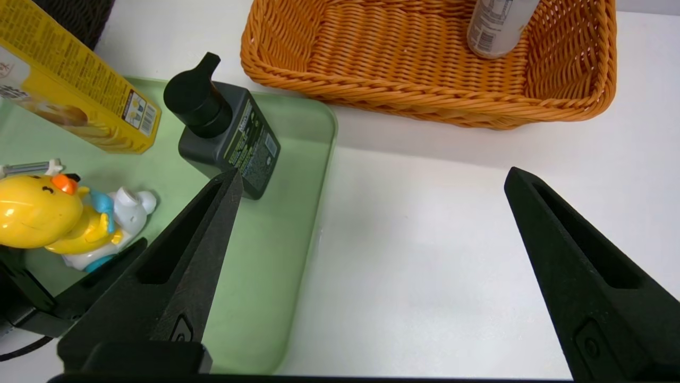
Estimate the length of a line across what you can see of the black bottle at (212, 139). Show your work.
Actual span ≈ 6.9 cm
Edges: (185, 159), (258, 107)
Apparent span = √((258 - 185)² + (159 - 107)²) = 90 px
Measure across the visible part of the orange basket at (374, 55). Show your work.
Actual span ≈ 29.0 cm
Edges: (242, 64), (615, 64)
Apparent span = 615 - 242 = 373 px
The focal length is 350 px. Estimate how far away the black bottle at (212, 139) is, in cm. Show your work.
Distance from the camera = focal length × actual span / apparent span = 350 × 6.9 / 90 = 26.8 cm
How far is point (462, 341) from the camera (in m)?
0.287
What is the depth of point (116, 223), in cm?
30.3
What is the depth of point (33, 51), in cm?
23.5
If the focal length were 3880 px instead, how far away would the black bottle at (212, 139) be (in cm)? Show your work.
Distance from the camera = focal length × actual span / apparent span = 3880 × 6.9 / 90 = 297.5 cm
